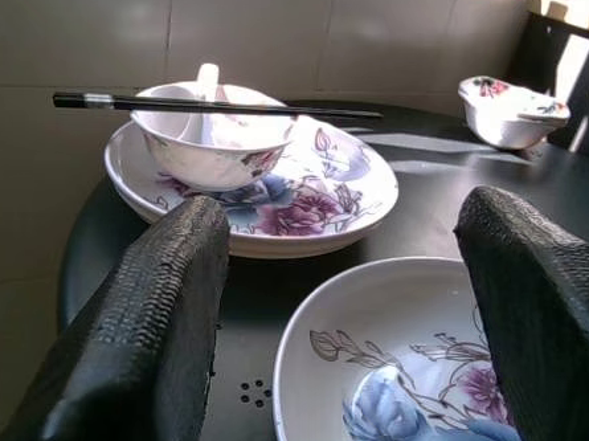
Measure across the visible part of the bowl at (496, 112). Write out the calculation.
Real span ≈ 10.4 cm
Opposite edges: (464, 102), (552, 131)
Span in pixels = √((552 - 464)² + (131 - 102)²) = 93 px
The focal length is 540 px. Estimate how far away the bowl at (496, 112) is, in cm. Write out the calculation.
Distance from the camera = focal length · real span / span in pixels = 540 · 10.4 / 93 = 60.4 cm
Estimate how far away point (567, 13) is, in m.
0.730
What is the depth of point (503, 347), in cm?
8.1
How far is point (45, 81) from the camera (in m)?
0.508
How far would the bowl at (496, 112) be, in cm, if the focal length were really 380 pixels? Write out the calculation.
Distance from the camera = focal length · real span / span in pixels = 380 · 10.4 / 93 = 42.5 cm
